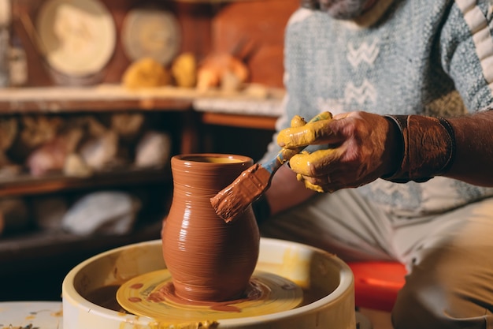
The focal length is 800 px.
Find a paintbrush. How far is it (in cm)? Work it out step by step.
Location: (253, 181)
Edges: (218, 214), (330, 114)
Span in the image = sqrt((330 - 218)**2 + (214 - 114)**2) = 150 px
Actual span ~ 20.4 cm
Distance = focal length * actual span / span in the image = 800 * 20.4 / 150 = 108.8 cm
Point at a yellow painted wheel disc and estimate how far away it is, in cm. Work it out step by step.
Location: (179, 310)
Edges: (116, 299), (302, 297)
Span in the image = sqrt((302 - 116)**2 + (299 - 297)**2) = 186 px
Actual span ~ 27.1 cm
Distance = focal length * actual span / span in the image = 800 * 27.1 / 186 = 116.6 cm
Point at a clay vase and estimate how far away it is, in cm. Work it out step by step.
Location: (205, 233)
Edges: (201, 154), (213, 300)
Span in the image = sqrt((213 - 201)**2 + (300 - 154)**2) = 146 px
Actual span ~ 21.0 cm
Distance = focal length * actual span / span in the image = 800 * 21.0 / 146 = 115.1 cm
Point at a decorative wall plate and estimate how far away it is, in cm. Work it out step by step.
Location: (151, 35)
Edges: (123, 24), (179, 45)
Span in the image = sqrt((179 - 123)**2 + (45 - 24)**2) = 60 px
Actual span ~ 23.6 cm
Distance = focal length * actual span / span in the image = 800 * 23.6 / 60 = 314.7 cm
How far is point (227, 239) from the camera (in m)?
1.129
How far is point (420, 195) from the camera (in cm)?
149.7
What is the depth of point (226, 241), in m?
1.129
